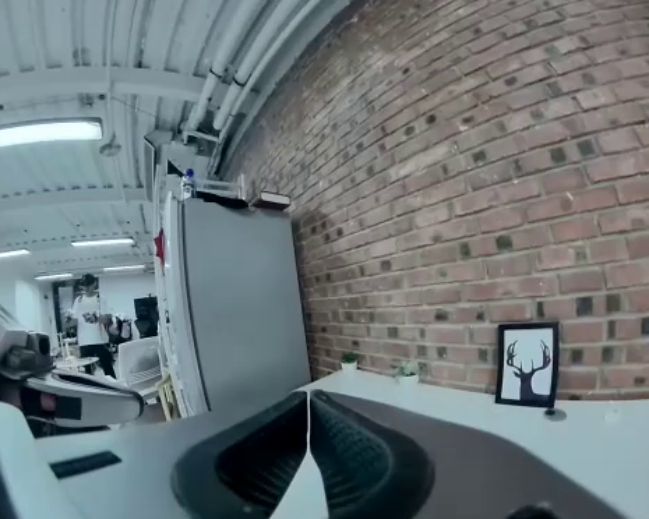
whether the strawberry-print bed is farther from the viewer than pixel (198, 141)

not in the image

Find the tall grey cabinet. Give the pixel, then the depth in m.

(239, 299), 0.773 m

